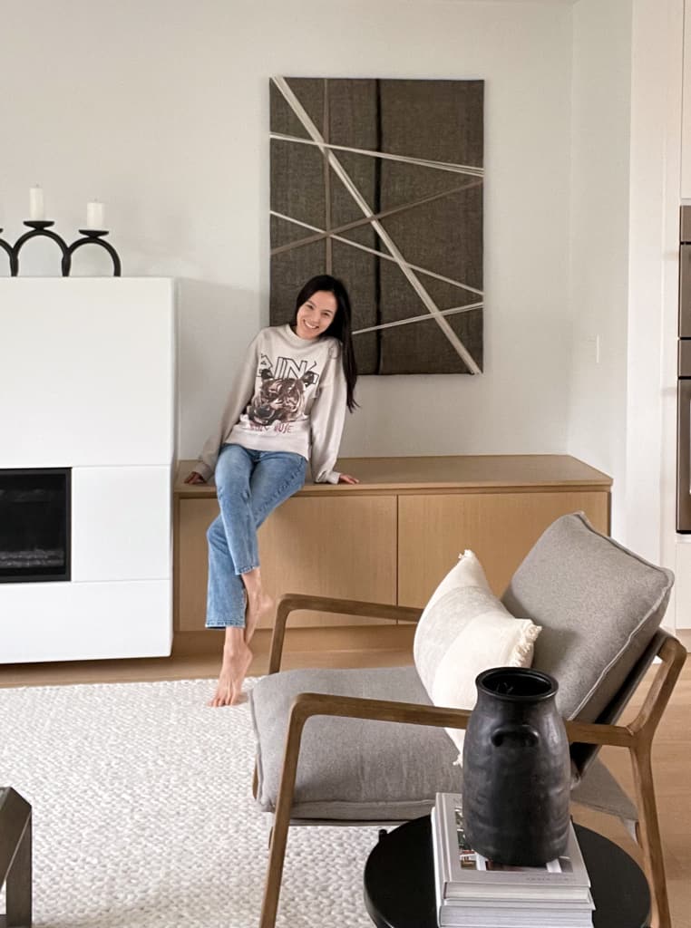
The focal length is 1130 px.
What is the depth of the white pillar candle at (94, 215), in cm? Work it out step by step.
Endpoints: (95, 202), (95, 231)
True size ≈ 10.6 cm
Apparent size = 231 - 202 = 29 px
Distance = focal length * true size / apparent size = 1130 * 10.6 / 29 = 413.0 cm
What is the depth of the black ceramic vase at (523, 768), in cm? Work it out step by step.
Endpoints: (516, 667), (516, 867)
True size ≈ 28.2 cm
Apparent size = 867 - 667 = 200 px
Distance = focal length * true size / apparent size = 1130 * 28.2 / 200 = 159.3 cm
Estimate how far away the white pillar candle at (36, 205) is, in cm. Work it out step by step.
Endpoints: (36, 187), (37, 220)
True size ≈ 11.6 cm
Apparent size = sqrt((37 - 36)^2 + (220 - 187)^2) = 33 px
Distance = focal length * true size / apparent size = 1130 * 11.6 / 33 = 397.2 cm
